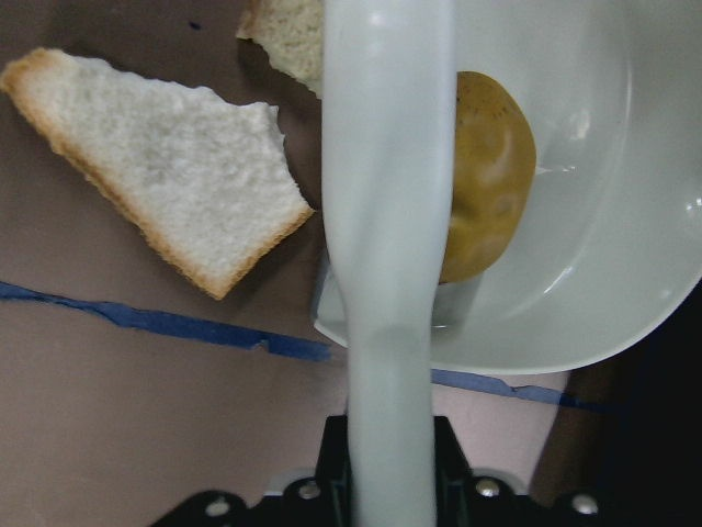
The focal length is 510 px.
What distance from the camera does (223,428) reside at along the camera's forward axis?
0.784ft

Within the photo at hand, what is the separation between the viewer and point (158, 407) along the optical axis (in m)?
0.22

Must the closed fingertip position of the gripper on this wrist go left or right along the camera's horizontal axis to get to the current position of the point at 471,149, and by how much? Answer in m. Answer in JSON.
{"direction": "right", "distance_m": 0.034}

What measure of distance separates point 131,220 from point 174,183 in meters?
0.02

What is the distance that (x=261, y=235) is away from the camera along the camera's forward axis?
0.694ft

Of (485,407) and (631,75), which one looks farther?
(485,407)

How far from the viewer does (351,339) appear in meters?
0.14

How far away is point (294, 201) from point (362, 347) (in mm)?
92

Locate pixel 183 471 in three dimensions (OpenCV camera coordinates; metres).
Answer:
(-0.079, 0.095, 0.235)

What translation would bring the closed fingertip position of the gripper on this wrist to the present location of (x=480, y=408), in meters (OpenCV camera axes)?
(0.066, 0.031, 0.152)

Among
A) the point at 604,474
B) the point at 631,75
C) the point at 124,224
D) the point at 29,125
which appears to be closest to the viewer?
the point at 29,125

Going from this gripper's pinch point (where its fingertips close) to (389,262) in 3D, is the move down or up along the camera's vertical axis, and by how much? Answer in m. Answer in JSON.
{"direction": "up", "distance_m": 0.058}

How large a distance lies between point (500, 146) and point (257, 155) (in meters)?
0.10

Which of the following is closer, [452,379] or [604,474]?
[452,379]

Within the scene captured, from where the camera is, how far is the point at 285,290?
0.785ft

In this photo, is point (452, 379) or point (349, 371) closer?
point (349, 371)

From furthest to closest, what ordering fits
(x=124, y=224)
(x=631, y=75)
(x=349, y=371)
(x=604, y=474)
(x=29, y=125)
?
(x=604, y=474), (x=631, y=75), (x=124, y=224), (x=29, y=125), (x=349, y=371)

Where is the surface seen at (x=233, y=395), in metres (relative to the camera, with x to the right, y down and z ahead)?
(-0.056, 0.061, 0.238)

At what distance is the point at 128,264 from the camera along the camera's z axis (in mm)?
206

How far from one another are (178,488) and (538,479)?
0.796 feet

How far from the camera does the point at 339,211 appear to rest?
14.7 cm

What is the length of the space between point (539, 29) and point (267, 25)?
143mm

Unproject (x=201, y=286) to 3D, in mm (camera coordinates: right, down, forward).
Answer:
(-61, 8, 205)

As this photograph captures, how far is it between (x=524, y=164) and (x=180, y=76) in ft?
0.47

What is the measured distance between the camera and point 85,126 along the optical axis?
17.5 centimetres

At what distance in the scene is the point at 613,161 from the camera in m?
0.28

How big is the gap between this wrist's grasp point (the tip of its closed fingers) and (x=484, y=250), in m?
0.10
